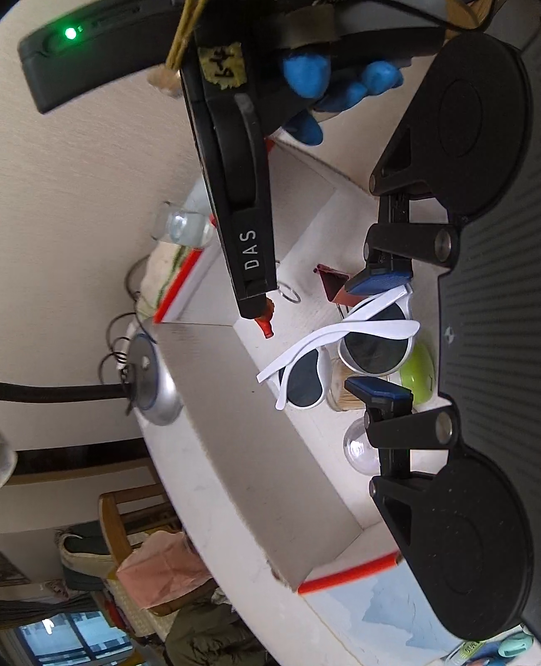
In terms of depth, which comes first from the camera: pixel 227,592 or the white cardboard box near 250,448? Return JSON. {"answer": "white cardboard box near 250,448"}
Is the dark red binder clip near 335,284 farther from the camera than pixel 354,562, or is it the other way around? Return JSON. {"answer": "dark red binder clip near 335,284"}
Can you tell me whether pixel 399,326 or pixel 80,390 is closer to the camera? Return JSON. {"answer": "pixel 399,326"}
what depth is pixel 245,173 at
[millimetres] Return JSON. {"answer_mm": 89}
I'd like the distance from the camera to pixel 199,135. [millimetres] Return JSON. {"answer_mm": 76}
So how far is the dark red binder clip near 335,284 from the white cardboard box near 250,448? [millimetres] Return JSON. {"answer_mm": 157}
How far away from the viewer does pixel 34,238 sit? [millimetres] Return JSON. {"answer_mm": 396}
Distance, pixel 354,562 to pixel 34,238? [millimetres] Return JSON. {"answer_mm": 612}
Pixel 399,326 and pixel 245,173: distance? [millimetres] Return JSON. {"answer_mm": 87}
